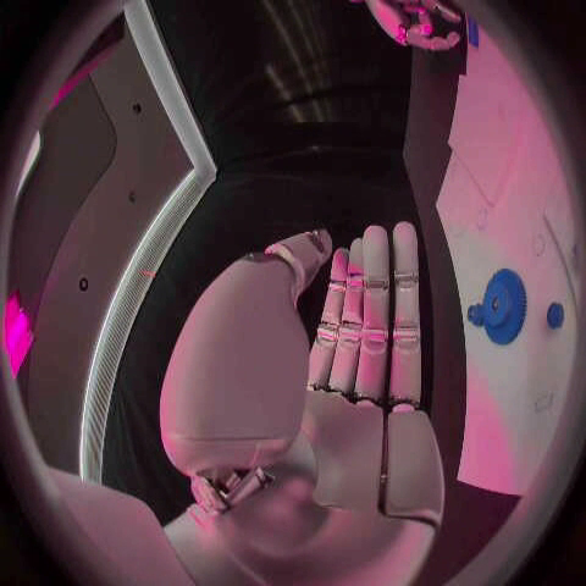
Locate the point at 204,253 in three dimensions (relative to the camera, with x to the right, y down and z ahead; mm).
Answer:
(-580, -203, 951)

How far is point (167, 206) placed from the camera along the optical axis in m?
1.047

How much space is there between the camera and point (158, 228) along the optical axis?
1026 millimetres

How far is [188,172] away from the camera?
3.687 feet

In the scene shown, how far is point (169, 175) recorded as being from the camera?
0.989 m

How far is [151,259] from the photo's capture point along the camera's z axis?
103.4 cm

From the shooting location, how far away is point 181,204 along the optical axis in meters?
1.130

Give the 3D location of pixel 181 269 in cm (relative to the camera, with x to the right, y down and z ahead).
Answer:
(-78.7, -13.2, 97.6)

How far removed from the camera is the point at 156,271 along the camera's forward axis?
1.080 m

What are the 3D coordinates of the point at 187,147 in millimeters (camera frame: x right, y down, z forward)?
(-918, -995, 1013)

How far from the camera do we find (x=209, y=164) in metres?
1.218

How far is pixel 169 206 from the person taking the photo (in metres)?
1.054

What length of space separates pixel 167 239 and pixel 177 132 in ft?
2.404
